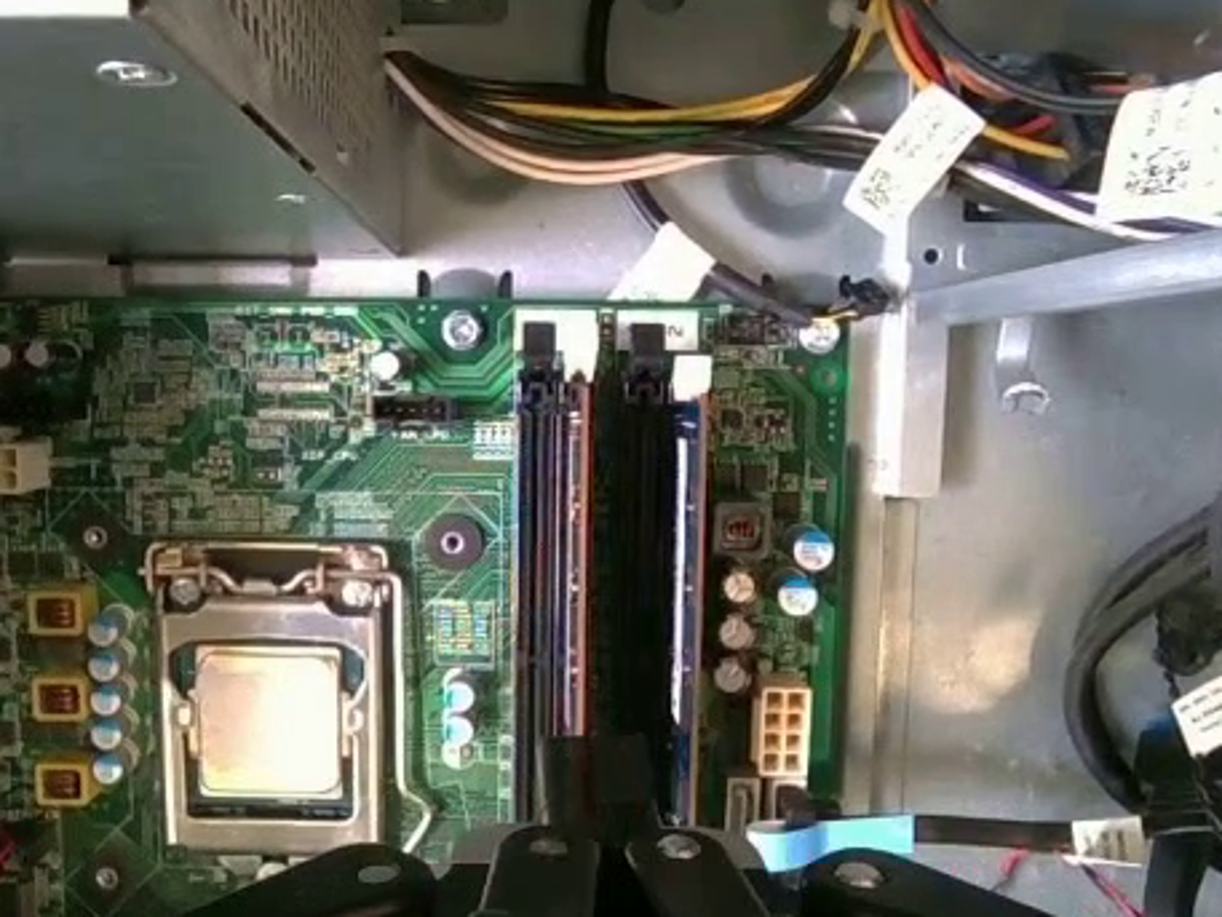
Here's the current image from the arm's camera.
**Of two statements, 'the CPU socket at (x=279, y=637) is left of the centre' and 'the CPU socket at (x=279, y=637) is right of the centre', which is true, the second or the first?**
the first

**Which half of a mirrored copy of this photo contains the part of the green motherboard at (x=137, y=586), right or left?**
right

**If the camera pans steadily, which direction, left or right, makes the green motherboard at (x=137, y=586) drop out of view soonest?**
right

